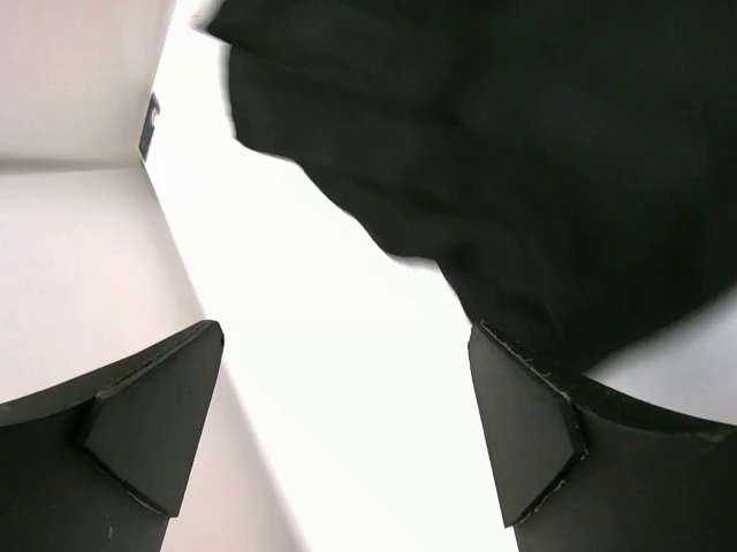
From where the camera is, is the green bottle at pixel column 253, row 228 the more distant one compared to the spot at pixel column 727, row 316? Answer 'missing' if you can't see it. missing
Estimate depth: the clothing at pixel column 518, row 151. Answer 'missing' if you can't see it. about 23.6 cm
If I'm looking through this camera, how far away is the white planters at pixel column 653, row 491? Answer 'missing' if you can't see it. missing
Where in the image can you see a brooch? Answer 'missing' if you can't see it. missing
